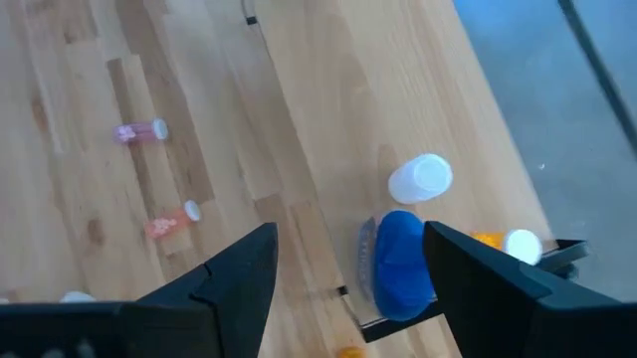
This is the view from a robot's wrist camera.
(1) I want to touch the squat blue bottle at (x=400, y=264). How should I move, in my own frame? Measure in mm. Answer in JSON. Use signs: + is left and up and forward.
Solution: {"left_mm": -34, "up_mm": -60, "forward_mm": 68}
